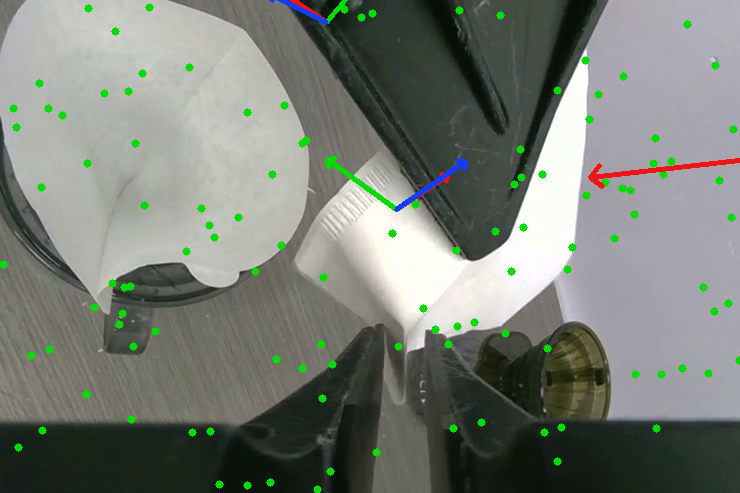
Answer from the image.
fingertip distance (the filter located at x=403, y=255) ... 2.9 cm
